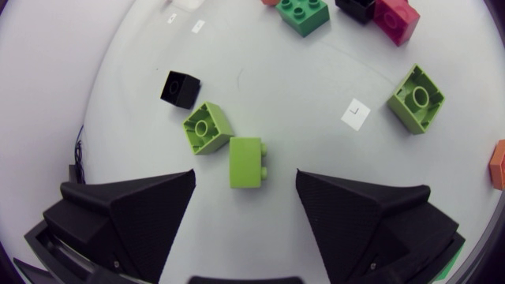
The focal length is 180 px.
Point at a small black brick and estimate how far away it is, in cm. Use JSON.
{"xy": [180, 88], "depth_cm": 16.1}
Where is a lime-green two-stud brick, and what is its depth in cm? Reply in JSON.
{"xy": [246, 161], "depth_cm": 10.7}
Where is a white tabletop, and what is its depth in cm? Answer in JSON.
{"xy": [316, 72], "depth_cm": 12.2}
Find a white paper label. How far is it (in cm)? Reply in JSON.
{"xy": [357, 112], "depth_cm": 10.5}
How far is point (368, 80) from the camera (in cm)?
10.2
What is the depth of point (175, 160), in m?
0.181
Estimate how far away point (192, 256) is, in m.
0.159
